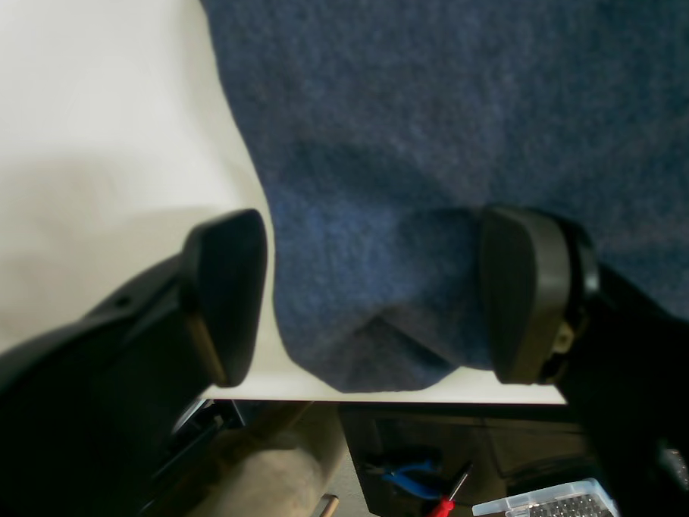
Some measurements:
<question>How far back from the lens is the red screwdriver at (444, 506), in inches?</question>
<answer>18.1 in.</answer>
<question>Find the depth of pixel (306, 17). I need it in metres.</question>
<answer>0.103 m.</answer>
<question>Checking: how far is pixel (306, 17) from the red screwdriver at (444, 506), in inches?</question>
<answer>20.1 in.</answer>
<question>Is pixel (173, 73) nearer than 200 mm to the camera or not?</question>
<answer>Yes.</answer>
